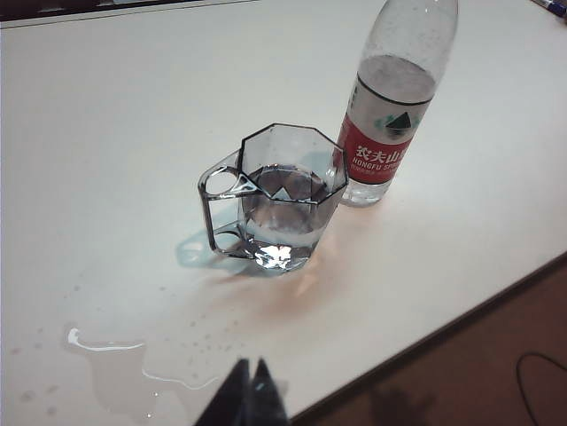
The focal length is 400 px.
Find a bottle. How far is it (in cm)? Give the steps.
Location: (406, 51)
Opposite edges: (354, 88), (425, 109)
Apparent size = √((425 - 354)² + (109 - 88)²) = 74 px
Actual size ≈ 5.5 cm
Depth = focal length × actual size / apparent size = 400 × 5.5 / 74 = 29.7 cm
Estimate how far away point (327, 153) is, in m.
0.30
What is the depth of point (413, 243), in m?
0.39
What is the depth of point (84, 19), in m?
0.54
